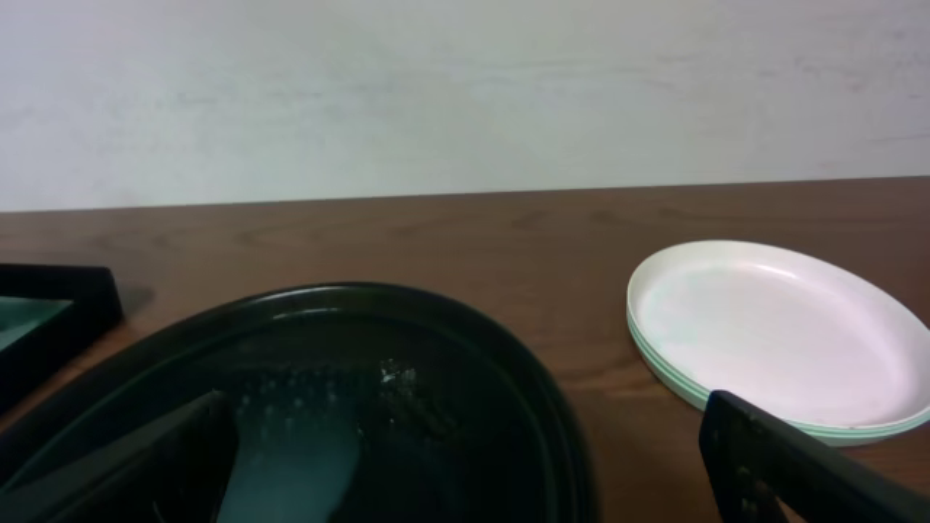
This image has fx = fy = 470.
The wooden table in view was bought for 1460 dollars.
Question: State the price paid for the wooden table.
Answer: 1460 dollars.

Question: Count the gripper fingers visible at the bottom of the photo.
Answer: Two gripper fingers.

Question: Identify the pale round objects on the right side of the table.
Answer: They look like a small stack of white and pale green plates.

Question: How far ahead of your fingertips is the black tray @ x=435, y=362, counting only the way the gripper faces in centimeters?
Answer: That'd be 21.2 cm.

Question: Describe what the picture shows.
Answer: A gripper's two dark fingers reach over a brown wooden surface holding a large dark round tray-like object, a stack of pale round plates and part of a black-edged object, with a whitish wall behind.

